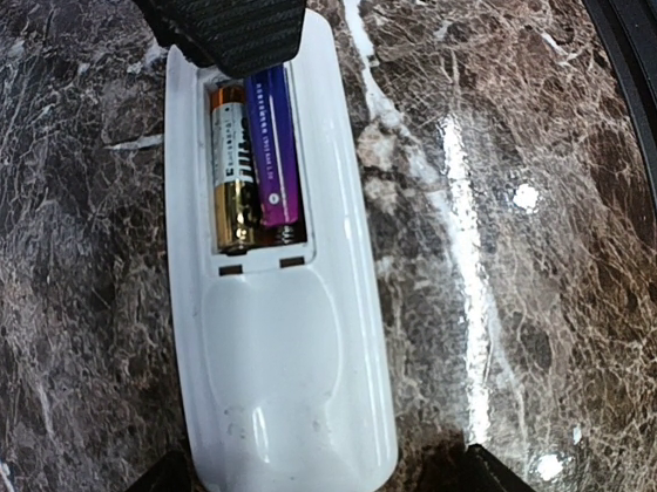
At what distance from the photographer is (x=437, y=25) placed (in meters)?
0.120

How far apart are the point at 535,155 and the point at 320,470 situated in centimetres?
10.6

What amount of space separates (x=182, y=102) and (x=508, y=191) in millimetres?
94

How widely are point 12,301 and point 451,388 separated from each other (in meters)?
0.140

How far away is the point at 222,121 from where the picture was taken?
0.094 m

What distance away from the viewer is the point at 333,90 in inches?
3.71

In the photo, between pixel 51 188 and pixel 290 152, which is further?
pixel 51 188

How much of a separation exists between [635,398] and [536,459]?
4.0cm

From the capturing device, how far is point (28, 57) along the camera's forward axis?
0.124m

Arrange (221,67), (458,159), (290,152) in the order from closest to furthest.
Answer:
(221,67)
(290,152)
(458,159)

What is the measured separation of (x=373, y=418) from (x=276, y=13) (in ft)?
0.274

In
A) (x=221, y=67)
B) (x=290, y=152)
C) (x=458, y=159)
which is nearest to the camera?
(x=221, y=67)

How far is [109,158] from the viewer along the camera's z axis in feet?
0.371

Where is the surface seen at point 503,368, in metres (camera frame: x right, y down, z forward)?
(0.048, 0.033, 0.099)

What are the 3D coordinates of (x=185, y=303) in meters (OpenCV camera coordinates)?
(-0.032, 0.013, 0.085)

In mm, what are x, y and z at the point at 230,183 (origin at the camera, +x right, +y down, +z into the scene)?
(-23, -15, 90)

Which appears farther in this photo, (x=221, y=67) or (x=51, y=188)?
(x=51, y=188)

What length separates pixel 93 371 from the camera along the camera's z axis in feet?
0.330

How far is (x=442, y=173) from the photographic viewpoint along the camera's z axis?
0.110 m

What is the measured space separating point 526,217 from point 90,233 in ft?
0.426

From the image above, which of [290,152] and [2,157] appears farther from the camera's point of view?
[2,157]

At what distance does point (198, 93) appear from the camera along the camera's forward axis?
3.79 inches

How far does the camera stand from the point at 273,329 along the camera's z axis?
0.270ft
